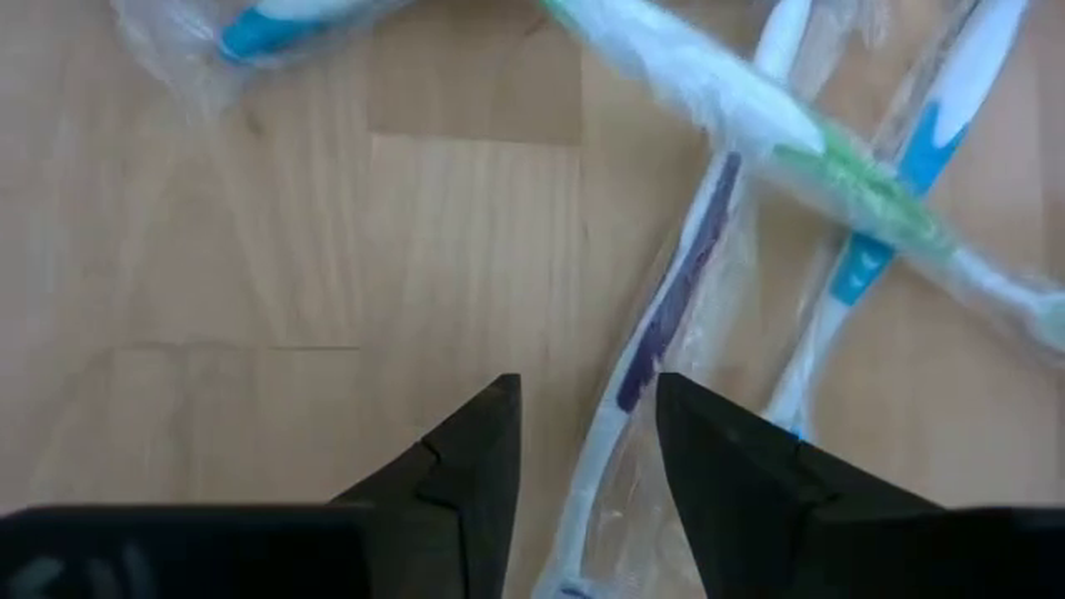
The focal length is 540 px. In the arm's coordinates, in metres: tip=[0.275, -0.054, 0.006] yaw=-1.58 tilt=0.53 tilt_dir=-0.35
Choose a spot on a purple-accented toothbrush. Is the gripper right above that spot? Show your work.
Purple-accented toothbrush: at (666, 335)
Going straight down, the gripper lands at: (574, 392)
Error right in the image ≈ 0.023 m
Error up in the image ≈ 0.013 m
Image right, in the arm's axes = (cos(yaw), sin(yaw)) = (cos(-1.58), sin(-1.58)) = (-0.009, -1.000)
Image up, in the arm's axes = (-sin(yaw), cos(yaw)) = (1.000, -0.009)
Move = error right * image right + error up * image up = 0.023 * (-0.009, -1.000) + 0.013 * (1.000, -0.009) = (0.013, -0.023) m
Target = tip + move = (0.275, -0.054) + (0.013, -0.023) = (0.288, -0.077) m
Distance to move = sqrt(0.013^2 + (-0.023)^2) = 0.026 m
Lined up (within 0.02 m)? 0.026 >= 0.02, so no
